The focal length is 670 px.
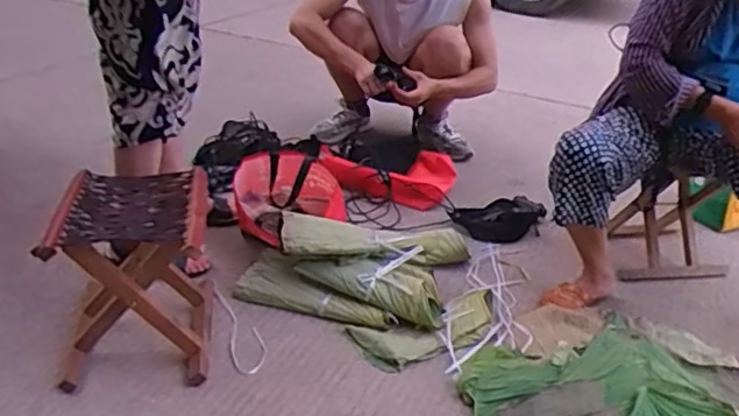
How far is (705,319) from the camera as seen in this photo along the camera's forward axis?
1640 mm

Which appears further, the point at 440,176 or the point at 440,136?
the point at 440,136

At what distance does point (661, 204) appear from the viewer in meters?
1.855

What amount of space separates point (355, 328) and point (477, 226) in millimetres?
605

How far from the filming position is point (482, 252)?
184.9 cm

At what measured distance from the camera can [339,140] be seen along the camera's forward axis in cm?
244.3

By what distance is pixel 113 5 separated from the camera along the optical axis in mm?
1196

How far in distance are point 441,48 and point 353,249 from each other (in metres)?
0.846

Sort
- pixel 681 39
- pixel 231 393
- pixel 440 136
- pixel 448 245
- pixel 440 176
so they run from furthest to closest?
1. pixel 440 136
2. pixel 440 176
3. pixel 448 245
4. pixel 681 39
5. pixel 231 393

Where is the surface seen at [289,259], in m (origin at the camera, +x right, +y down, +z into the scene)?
(-0.190, 0.121, 1.582)

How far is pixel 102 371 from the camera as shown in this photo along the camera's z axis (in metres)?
1.316

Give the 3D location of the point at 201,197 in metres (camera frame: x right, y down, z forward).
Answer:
(-0.325, -0.020, 1.295)

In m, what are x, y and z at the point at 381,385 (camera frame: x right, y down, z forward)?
(0.024, 0.359, 1.355)

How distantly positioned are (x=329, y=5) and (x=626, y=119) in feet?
3.190

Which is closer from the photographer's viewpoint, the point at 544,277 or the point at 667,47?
the point at 667,47

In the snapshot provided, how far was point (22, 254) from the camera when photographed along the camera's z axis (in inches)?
62.99

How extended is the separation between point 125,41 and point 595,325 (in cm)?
116.1

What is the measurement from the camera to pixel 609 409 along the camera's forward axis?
117.7 centimetres

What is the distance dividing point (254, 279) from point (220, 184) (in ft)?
1.918

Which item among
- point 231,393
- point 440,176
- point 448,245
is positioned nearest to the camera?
point 231,393

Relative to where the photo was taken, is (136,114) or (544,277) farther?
(544,277)

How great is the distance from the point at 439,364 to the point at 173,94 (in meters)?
0.790

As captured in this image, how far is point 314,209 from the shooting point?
1723 millimetres
